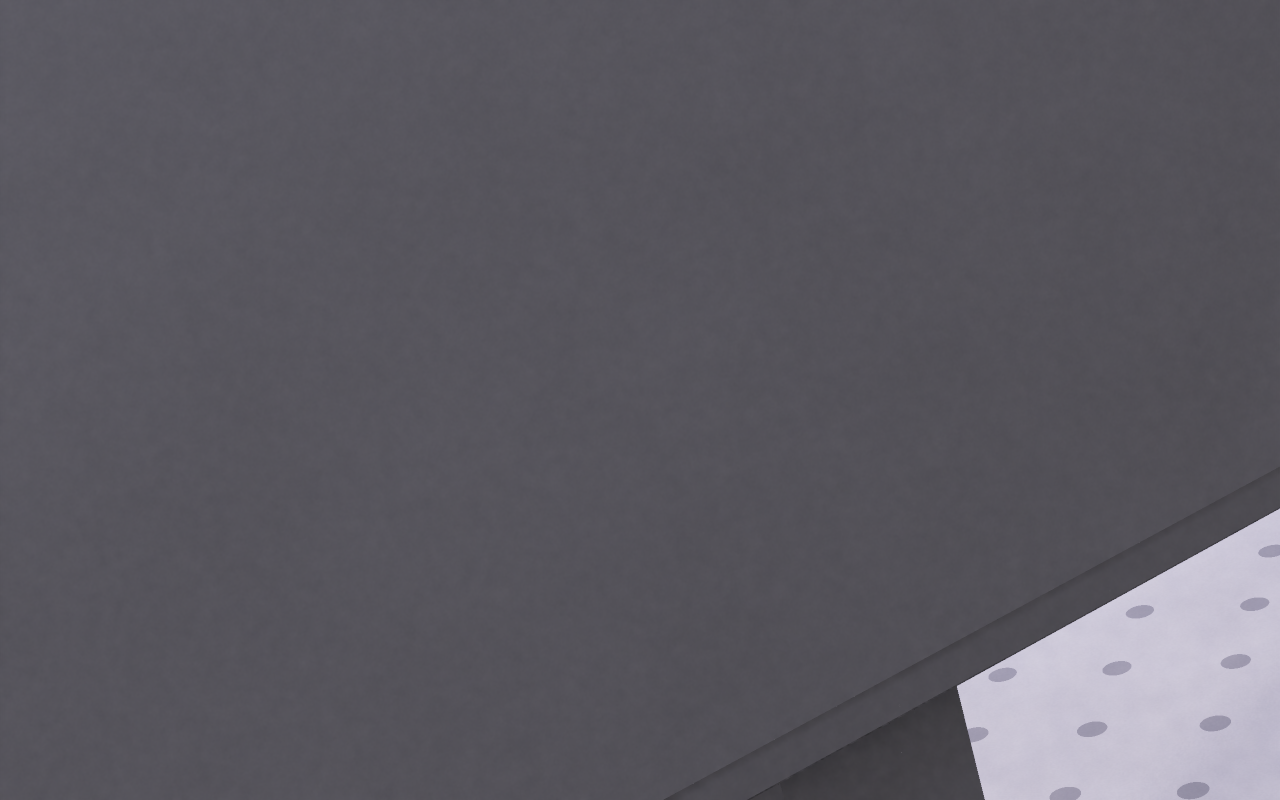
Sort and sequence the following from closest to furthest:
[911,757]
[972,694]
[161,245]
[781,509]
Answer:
[161,245] < [781,509] < [911,757] < [972,694]

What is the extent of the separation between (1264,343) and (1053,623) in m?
0.09

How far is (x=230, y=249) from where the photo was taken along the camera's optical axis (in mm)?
531

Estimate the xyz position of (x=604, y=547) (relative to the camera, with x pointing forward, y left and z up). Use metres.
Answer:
(0.588, 0.008, -0.033)

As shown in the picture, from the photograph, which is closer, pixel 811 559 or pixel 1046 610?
pixel 811 559

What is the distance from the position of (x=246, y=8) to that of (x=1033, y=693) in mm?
491

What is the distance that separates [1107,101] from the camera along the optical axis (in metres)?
0.64

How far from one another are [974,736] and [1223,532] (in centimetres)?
24.2

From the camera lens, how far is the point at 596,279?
575 millimetres

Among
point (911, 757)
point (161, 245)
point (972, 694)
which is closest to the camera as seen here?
point (161, 245)

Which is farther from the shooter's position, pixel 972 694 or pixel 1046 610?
pixel 972 694

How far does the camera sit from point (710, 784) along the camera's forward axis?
61.4 centimetres

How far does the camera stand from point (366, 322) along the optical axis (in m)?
0.55

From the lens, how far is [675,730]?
60.6 cm

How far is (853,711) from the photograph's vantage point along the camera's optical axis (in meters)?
0.63

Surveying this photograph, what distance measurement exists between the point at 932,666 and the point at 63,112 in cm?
25.6

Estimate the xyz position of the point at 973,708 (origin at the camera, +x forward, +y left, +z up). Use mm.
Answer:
(927, -117, -109)

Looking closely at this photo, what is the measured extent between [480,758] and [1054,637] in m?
0.42

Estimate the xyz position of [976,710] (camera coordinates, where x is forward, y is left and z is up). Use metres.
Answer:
(0.925, -0.118, -0.109)

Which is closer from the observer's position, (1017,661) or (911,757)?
(911,757)

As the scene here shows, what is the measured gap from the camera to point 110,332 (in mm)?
521

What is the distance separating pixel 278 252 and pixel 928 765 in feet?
0.74

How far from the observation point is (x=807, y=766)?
627 millimetres
